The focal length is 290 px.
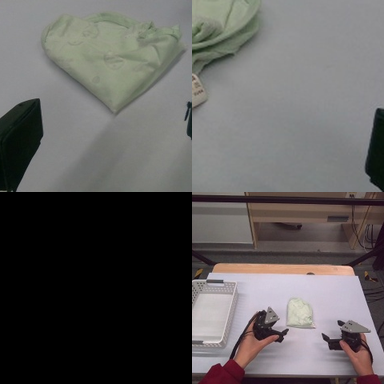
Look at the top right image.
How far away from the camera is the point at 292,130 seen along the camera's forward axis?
6.51 inches

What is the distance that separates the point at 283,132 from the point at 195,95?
54mm

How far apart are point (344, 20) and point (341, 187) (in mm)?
151

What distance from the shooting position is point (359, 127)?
0.176 metres

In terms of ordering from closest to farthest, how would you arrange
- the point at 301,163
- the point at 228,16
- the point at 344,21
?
the point at 301,163
the point at 228,16
the point at 344,21

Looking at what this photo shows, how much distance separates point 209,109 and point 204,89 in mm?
13

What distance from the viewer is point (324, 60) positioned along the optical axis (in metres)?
0.213

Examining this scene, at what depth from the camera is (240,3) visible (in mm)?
227

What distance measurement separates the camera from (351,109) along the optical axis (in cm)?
18.5

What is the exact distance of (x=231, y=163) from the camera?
0.142m

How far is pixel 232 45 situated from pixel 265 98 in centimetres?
4.7

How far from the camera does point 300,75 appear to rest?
199mm

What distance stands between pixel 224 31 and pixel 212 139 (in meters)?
0.084

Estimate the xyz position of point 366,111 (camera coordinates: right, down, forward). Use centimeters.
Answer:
(4.4, 0.9, 18.6)

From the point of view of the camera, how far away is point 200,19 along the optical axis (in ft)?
0.599

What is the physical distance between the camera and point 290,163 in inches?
5.91

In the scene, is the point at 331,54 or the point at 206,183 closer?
the point at 206,183

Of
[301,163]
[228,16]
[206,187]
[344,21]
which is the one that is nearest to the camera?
[206,187]

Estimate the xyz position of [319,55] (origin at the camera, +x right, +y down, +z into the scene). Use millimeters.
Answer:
(21, -29, 217)

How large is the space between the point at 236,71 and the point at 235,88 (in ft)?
0.054

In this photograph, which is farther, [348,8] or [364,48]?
[348,8]

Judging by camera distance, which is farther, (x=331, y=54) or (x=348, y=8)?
(x=348, y=8)

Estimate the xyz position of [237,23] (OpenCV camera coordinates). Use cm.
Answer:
(-3.6, -5.3, 20.8)
